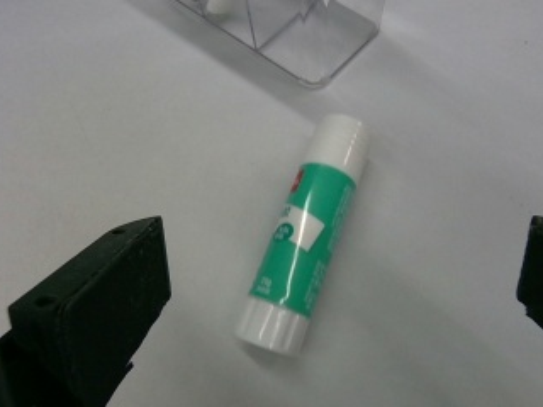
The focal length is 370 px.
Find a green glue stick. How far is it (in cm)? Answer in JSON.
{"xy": [272, 326], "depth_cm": 12.4}
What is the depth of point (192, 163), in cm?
17.6
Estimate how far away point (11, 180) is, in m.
0.176
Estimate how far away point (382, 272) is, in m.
0.154
